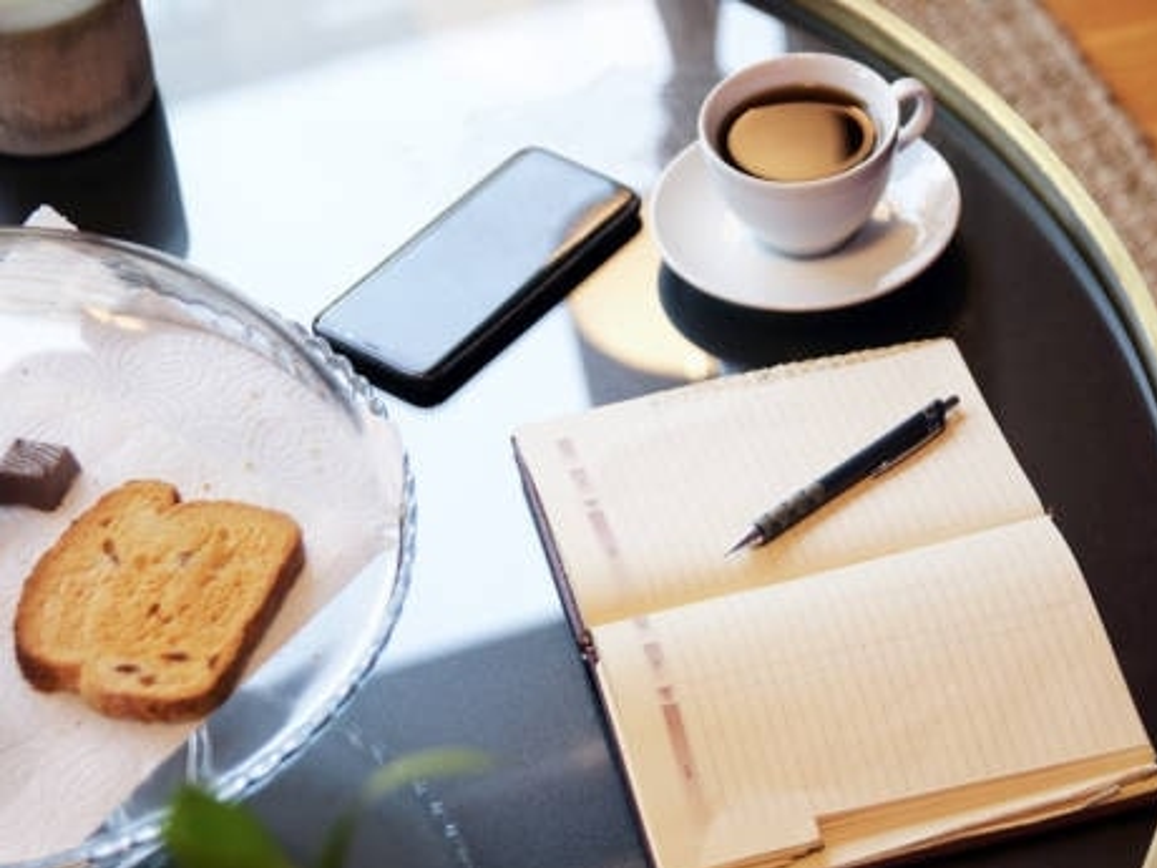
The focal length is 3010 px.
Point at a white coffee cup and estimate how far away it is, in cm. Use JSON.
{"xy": [828, 192], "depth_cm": 127.1}
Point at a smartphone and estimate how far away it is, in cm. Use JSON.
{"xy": [479, 275], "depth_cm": 130.8}
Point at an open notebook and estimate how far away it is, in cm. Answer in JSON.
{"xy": [826, 627], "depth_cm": 115.7}
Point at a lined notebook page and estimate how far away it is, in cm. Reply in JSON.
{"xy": [861, 690], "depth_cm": 114.2}
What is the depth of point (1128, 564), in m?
1.202
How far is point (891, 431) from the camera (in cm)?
122.8
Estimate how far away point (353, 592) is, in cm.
116.4
